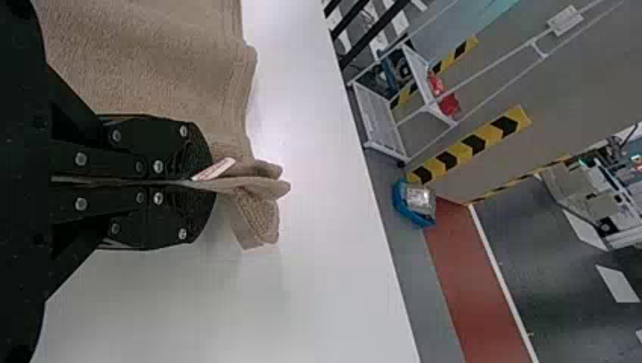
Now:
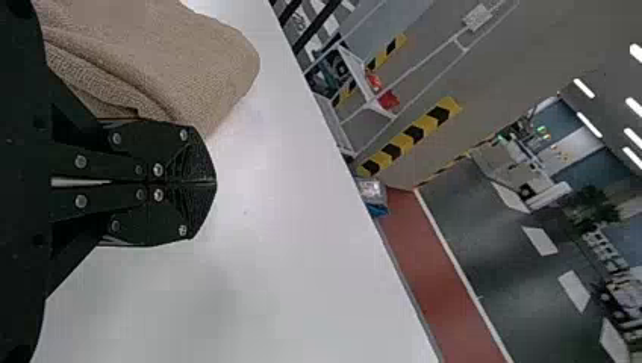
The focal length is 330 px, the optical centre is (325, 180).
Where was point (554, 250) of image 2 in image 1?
[635, 299]
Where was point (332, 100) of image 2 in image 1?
[390, 101]
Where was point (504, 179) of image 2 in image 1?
[580, 208]
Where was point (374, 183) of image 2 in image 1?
[424, 192]
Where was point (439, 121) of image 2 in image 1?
[505, 133]
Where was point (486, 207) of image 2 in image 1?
[553, 237]
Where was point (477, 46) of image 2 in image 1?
[559, 52]
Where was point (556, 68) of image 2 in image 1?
out of view
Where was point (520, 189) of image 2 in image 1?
[599, 223]
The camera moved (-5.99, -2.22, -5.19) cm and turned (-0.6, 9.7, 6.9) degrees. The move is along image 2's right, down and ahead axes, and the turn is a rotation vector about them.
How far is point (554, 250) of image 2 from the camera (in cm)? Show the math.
In image 1: (635, 299)
Lens distortion: small
With the camera's turn undone = (635, 299) rotated by (0.6, -9.7, -6.9) degrees = (553, 250)
Disparity in x = 553 - 554 = -1 px, too small to triangulate
Estimated depth ~ 657.8 cm
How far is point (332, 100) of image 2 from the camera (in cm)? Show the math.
In image 1: (390, 101)
Lens distortion: small
With the camera's turn undone = (390, 101) rotated by (0.6, -9.7, -6.9) degrees = (324, 95)
Disparity in x = 324 - 332 = -8 px, too small to triangulate
Estimated depth ~ 256.3 cm
